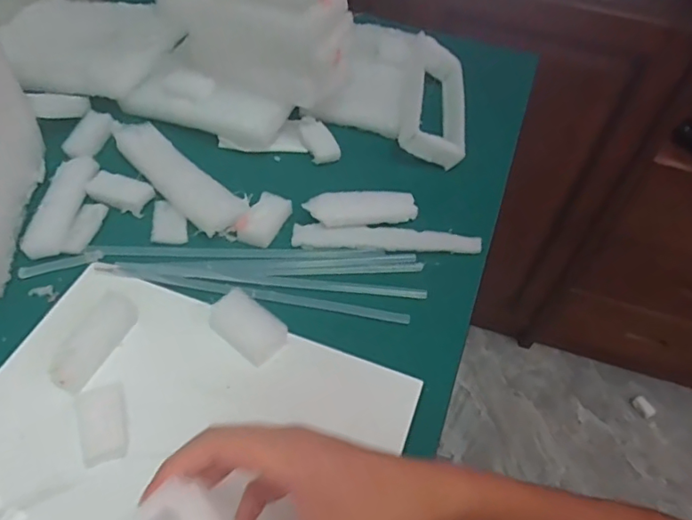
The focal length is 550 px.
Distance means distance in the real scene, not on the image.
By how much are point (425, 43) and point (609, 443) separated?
986mm

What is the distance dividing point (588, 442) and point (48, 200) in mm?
1162

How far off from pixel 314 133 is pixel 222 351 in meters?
0.27

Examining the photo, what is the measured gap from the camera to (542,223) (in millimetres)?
1106

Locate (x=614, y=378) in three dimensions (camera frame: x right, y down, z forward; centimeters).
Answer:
(63.1, 28.0, 129.7)

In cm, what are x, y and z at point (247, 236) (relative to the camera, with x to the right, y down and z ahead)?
(-9.1, -2.2, 50.9)

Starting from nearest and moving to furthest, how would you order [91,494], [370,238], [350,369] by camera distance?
[91,494] < [350,369] < [370,238]

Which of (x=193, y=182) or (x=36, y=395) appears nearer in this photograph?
(x=36, y=395)

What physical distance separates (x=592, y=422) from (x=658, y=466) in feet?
0.48

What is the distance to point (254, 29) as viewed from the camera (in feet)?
1.76

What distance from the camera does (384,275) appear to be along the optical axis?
19.59 inches

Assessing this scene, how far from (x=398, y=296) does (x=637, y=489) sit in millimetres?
967

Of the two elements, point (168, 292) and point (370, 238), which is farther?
point (370, 238)

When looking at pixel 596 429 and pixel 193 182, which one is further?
pixel 596 429

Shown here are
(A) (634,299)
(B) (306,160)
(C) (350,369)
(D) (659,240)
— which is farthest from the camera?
(A) (634,299)

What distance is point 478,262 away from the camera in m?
0.52

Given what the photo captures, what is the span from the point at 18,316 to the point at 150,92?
0.28 metres

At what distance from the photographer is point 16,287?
46.7cm

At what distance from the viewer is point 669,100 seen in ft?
2.68

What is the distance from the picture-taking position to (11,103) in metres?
0.51

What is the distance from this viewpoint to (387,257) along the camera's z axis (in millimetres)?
508

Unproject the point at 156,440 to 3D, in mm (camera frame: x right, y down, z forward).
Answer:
(-133, 126, 387)

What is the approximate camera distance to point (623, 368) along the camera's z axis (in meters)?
1.29
